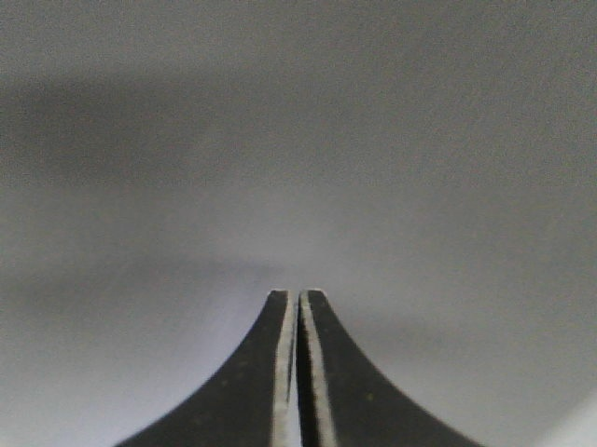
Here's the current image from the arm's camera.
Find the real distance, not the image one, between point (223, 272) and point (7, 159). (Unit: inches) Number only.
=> 2.7
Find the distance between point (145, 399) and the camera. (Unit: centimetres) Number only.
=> 16.3
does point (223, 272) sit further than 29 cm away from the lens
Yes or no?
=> no
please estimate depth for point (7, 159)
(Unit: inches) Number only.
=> 5.2
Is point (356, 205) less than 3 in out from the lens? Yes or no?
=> no
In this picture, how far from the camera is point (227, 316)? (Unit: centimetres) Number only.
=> 15.6
